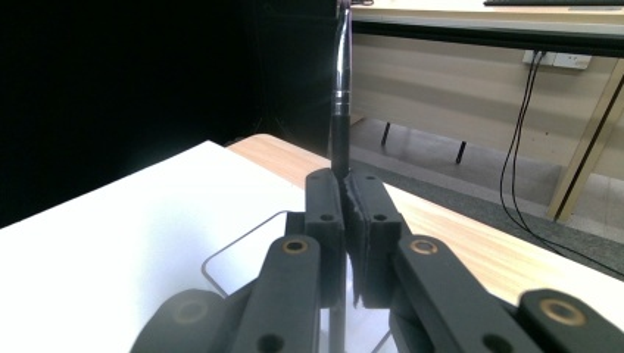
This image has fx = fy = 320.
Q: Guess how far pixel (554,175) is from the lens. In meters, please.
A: 1.484
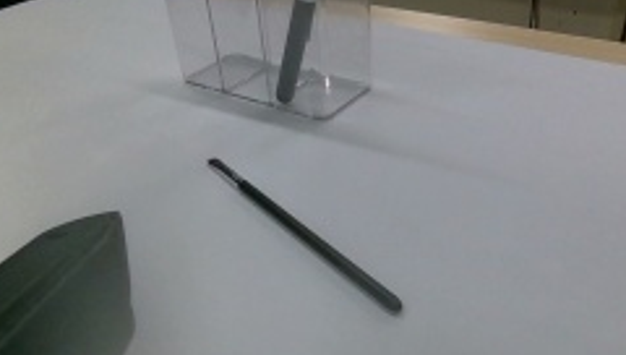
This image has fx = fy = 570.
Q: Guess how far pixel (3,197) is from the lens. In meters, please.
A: 0.306
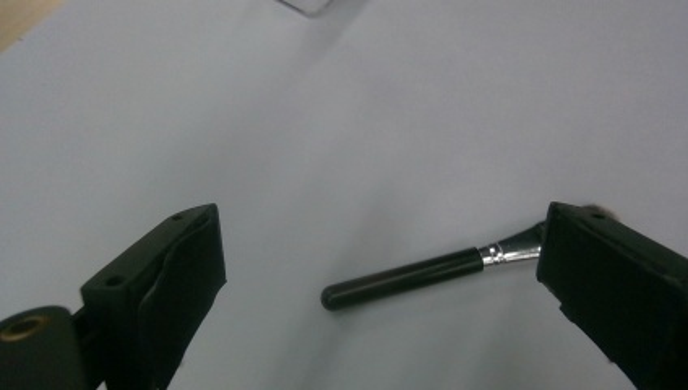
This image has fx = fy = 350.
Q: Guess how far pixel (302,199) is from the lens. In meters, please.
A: 0.187
